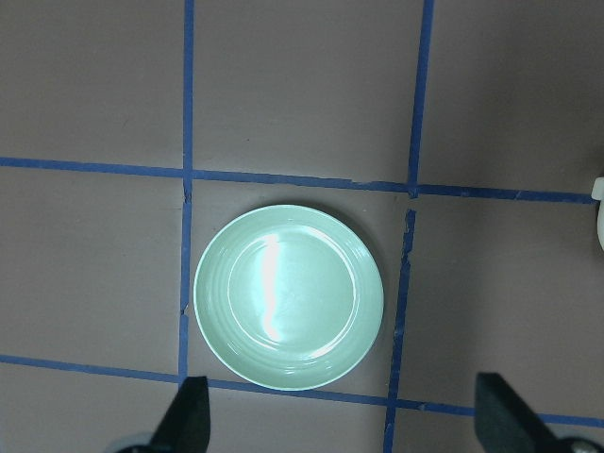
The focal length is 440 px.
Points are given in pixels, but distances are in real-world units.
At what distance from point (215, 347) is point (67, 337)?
0.624 feet

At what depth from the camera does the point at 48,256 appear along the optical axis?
1.667 feet

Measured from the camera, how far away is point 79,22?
465 mm

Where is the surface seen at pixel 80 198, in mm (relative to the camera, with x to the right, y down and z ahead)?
(-255, -31, 494)

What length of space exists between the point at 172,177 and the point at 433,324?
1.077ft

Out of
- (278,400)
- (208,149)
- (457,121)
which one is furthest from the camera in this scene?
(278,400)

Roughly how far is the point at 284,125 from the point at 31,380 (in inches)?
17.28

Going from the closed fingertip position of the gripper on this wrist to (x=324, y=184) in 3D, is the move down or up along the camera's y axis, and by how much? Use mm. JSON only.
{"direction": "up", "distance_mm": 102}

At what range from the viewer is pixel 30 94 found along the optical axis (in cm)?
48.2

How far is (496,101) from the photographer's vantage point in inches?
17.20

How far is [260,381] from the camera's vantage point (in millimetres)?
484

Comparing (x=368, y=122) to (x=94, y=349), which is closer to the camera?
(x=368, y=122)

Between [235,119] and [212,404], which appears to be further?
[212,404]

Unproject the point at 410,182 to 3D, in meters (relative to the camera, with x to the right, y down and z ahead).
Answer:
(0.109, -0.045, 0.457)

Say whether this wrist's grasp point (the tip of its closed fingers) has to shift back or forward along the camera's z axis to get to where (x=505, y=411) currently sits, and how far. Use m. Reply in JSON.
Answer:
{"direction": "back", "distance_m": 0.036}

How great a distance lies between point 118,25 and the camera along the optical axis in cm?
46.2

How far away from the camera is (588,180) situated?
43.9 centimetres

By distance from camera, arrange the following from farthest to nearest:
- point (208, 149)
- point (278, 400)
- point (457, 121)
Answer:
point (278, 400) > point (208, 149) > point (457, 121)

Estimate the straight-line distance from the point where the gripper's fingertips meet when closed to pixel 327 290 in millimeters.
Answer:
317

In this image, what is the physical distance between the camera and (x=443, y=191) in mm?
455

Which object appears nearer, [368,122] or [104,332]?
[368,122]

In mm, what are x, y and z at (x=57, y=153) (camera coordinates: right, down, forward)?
(-279, -81, 489)

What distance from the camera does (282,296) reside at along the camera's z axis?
0.48 meters

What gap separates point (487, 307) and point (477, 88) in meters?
0.23

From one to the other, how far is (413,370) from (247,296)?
0.20 metres

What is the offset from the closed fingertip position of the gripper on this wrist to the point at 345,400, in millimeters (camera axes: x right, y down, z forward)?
(34, 142, 338)

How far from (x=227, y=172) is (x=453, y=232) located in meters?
0.25
